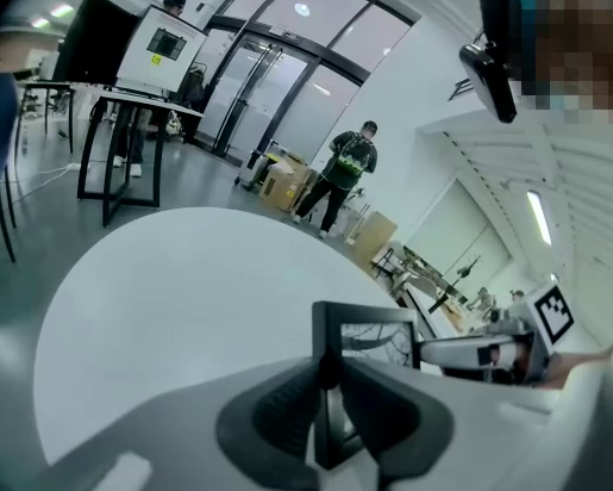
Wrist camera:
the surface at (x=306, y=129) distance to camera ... 119.9 in.
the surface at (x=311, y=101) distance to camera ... 112.1 in.
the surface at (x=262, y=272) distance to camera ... 9.5 in.
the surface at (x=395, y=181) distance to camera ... 117.2 in.
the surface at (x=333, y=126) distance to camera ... 110.3 in.
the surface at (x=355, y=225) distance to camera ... 116.9 in.
